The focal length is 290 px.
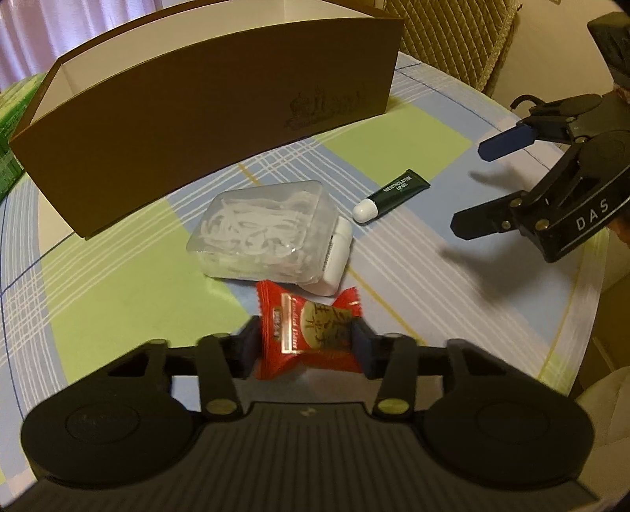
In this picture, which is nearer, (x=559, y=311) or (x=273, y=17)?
(x=559, y=311)

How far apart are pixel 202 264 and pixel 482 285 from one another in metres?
0.194

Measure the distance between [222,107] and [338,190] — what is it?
4.34 inches

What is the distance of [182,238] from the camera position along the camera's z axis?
19.9cm

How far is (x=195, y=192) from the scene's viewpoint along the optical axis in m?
0.221

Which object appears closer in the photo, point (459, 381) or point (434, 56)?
point (459, 381)

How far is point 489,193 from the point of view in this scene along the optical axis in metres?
0.238

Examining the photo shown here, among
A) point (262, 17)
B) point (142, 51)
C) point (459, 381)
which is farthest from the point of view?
point (262, 17)

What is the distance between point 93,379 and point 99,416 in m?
0.016

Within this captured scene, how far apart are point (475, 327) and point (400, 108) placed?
9.94 inches

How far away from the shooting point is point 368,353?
0.100 meters

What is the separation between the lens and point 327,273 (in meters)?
0.161

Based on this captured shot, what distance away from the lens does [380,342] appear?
0.325 ft

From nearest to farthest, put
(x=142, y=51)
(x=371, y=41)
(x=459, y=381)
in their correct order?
(x=459, y=381) → (x=371, y=41) → (x=142, y=51)

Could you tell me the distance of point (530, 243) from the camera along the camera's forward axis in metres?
0.211

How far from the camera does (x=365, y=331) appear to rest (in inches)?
4.49

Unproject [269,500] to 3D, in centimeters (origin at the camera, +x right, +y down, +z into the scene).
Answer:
(-0.7, 4.1, 3.6)

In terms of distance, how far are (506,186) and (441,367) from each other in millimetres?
248

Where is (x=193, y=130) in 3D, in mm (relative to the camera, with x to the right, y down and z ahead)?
(-86, -90, 184)

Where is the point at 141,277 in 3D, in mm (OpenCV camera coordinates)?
(-122, 15, 181)

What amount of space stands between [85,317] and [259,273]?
140 millimetres

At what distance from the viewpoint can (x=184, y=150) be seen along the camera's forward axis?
7.57 inches

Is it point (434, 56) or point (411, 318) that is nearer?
point (411, 318)
